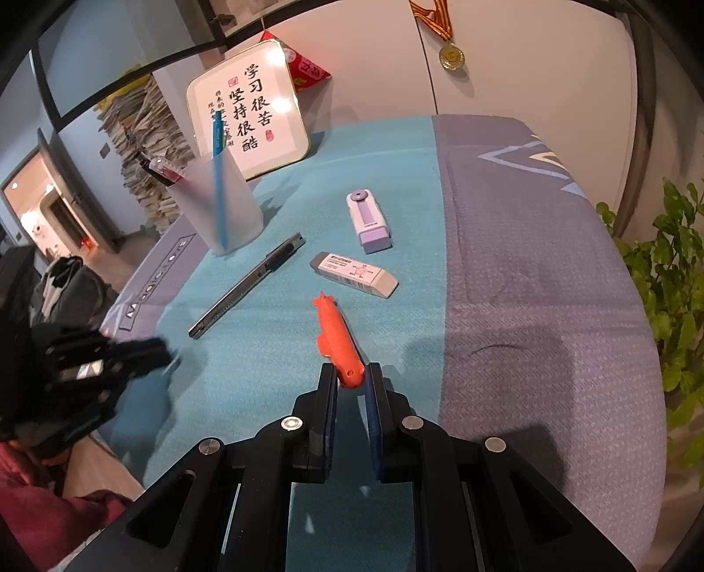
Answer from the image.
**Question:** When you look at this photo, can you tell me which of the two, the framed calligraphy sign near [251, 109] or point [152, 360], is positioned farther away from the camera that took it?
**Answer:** The framed calligraphy sign near [251, 109].

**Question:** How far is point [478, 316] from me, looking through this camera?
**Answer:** 14.0 centimetres.

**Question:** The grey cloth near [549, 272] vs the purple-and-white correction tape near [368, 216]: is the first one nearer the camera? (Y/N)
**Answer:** Y.

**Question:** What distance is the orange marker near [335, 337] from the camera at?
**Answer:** 14.2 centimetres.

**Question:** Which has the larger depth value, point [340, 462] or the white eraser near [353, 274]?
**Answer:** The white eraser near [353, 274].

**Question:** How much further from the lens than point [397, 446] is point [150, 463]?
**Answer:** 5.5 centimetres.

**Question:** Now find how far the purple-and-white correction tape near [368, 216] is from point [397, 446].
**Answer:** 17.2 centimetres.

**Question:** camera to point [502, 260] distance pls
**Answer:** 16.0 centimetres.

